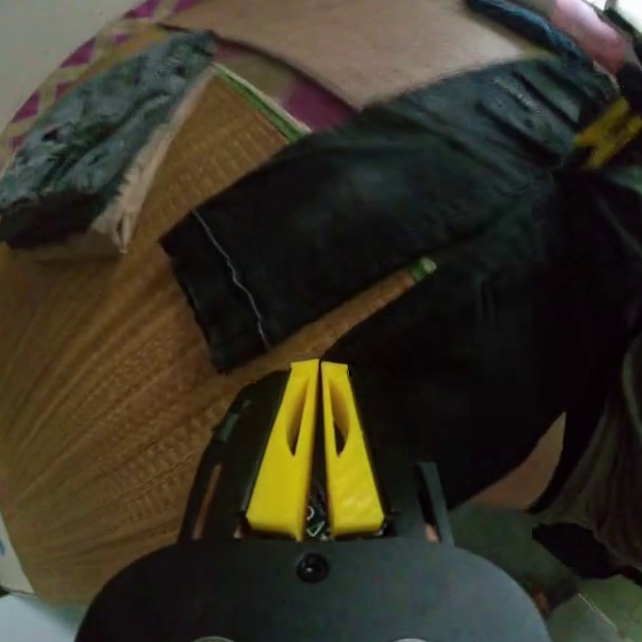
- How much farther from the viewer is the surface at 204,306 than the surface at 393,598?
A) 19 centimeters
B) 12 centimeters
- A) 19 centimeters
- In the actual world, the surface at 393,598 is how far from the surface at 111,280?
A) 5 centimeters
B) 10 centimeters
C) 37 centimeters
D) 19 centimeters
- C) 37 centimeters
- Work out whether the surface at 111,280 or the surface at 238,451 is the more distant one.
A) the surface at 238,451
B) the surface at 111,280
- B) the surface at 111,280
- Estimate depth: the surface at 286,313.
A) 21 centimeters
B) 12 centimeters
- A) 21 centimeters
